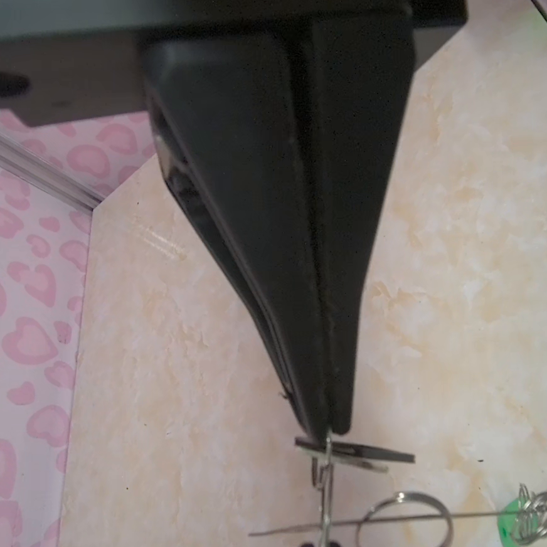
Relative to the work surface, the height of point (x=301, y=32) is 27.6 cm.
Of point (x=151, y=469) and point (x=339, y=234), point (x=151, y=469) is lower.
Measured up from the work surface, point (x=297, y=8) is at 27.9 cm.
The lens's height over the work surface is 31.4 cm.
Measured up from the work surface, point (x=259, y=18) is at 28.3 cm.
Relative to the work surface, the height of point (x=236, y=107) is 27.9 cm.
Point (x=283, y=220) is 26.4 cm above the work surface.
